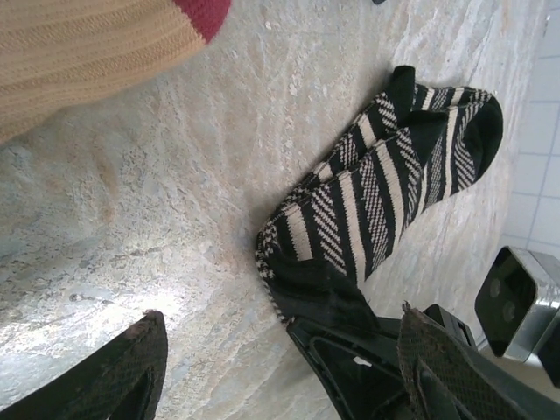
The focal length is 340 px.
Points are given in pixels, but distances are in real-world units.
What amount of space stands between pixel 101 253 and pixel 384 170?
16.0 centimetres

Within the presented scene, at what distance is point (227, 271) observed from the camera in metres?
0.156

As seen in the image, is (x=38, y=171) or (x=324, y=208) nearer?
(x=38, y=171)

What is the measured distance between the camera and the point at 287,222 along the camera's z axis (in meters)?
0.168

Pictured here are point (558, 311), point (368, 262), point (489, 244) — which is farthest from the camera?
point (489, 244)

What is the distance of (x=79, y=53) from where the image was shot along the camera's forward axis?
9.0cm

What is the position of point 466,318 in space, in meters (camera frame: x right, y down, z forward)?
(0.248, 0.140, 0.448)

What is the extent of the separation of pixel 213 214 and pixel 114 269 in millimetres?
44

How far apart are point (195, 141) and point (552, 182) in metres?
0.592

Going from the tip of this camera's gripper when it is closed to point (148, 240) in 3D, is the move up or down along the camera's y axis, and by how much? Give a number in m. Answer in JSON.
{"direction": "up", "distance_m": 0.022}

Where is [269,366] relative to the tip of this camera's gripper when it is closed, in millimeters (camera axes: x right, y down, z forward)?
(-6, 53, 94)

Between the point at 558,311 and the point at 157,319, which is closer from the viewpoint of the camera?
the point at 157,319

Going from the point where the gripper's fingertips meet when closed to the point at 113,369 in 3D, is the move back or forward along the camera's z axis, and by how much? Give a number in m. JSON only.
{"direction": "back", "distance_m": 0.029}

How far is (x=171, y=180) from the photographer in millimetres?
129

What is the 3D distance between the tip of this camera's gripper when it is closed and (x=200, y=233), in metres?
0.063

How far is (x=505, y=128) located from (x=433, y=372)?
43.8 centimetres

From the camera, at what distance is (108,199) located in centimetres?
11.5

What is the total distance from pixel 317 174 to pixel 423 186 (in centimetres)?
11.8

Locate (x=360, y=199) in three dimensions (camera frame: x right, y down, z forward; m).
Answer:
(0.047, -0.007, 0.198)

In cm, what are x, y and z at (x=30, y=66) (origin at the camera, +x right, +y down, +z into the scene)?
(-6.1, -3.6, 8.4)

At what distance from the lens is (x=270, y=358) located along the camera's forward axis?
188 millimetres

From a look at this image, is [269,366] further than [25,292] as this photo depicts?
Yes

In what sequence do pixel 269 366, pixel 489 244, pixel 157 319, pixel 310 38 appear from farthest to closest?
pixel 489 244 → pixel 269 366 → pixel 310 38 → pixel 157 319

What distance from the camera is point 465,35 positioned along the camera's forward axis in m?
0.288

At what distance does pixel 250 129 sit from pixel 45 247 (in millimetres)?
89

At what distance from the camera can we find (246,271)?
0.538 ft

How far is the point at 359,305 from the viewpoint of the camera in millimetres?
169
